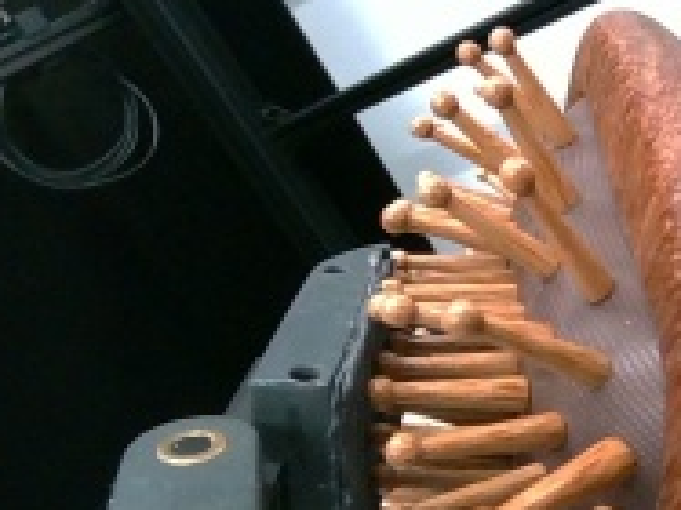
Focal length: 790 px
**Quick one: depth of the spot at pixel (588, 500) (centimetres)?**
Roughly 7.7 cm

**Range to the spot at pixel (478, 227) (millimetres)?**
Roughly 106 mm

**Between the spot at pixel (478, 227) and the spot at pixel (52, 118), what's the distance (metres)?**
Roughly 1.393 m

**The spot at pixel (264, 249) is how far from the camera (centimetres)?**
Roughly 153.9 cm

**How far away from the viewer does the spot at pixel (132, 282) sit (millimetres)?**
Roughly 1429 mm

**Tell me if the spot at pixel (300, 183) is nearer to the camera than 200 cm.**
Yes

